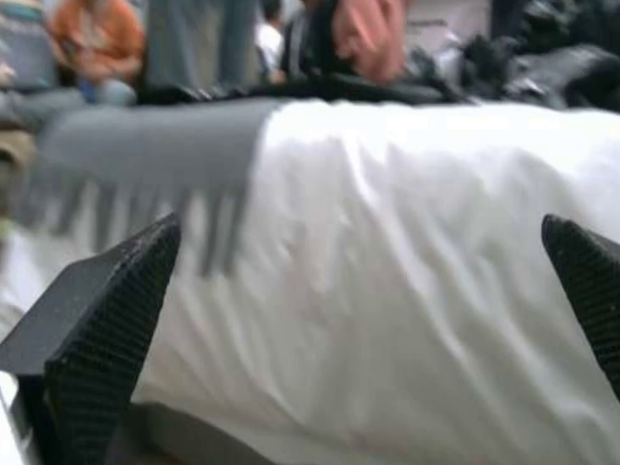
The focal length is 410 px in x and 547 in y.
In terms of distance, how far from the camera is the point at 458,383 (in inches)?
13.17

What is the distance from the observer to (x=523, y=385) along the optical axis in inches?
12.01

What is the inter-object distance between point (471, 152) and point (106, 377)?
297mm

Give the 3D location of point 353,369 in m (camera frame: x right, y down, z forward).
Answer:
(0.042, 0.098, 0.388)

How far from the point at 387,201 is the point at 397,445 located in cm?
17.2

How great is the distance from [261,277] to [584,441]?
0.965ft

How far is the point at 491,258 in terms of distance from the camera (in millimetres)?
305

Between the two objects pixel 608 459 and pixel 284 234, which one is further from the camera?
pixel 284 234

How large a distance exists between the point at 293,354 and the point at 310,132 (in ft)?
0.563

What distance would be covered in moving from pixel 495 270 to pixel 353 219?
121mm

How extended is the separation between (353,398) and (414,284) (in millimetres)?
111

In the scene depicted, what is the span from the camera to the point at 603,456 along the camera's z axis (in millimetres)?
285

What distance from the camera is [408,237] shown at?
1.120 feet

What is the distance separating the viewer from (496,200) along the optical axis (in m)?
0.304

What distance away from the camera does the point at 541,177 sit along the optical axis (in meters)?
0.292

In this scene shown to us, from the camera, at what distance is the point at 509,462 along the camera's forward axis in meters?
0.326

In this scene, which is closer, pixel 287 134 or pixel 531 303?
pixel 531 303

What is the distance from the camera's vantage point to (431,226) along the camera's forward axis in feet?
1.085

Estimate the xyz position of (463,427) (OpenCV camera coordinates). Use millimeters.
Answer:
(130, 123, 341)

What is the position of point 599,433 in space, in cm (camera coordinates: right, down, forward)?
(20.6, 10.7, 28.2)
